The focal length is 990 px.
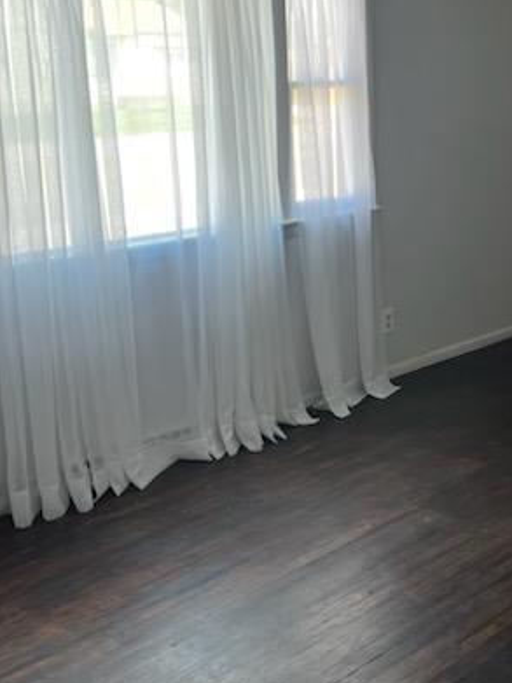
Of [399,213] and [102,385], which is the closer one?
[102,385]

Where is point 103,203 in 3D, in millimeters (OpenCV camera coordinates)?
(-575, -527, 3765)

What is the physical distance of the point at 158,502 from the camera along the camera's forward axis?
3.87m

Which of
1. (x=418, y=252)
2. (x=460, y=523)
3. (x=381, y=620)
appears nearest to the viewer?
(x=381, y=620)

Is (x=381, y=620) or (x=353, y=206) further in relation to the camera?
(x=353, y=206)

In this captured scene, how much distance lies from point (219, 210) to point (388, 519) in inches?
57.7

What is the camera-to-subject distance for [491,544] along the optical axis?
3.36 meters

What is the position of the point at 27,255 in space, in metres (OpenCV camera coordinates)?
(-0.82, -0.31, 3.58)

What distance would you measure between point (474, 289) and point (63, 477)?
9.43 feet

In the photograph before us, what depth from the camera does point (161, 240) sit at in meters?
4.04

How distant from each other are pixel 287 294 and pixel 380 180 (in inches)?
35.6

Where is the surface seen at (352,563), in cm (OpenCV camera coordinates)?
(32, 73, 329)

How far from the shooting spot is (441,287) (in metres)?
5.49

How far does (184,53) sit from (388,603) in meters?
2.26

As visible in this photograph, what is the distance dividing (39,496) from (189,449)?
733 millimetres

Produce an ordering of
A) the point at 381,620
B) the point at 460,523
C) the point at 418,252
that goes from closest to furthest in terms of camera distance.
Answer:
the point at 381,620 → the point at 460,523 → the point at 418,252

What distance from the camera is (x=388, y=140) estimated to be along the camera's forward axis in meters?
5.00

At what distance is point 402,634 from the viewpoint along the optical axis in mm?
2844

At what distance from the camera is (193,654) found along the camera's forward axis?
282 centimetres

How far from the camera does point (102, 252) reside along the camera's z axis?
3767mm

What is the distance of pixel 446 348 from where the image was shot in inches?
221

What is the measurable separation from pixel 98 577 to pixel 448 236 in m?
3.01

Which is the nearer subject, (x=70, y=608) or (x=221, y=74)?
(x=70, y=608)
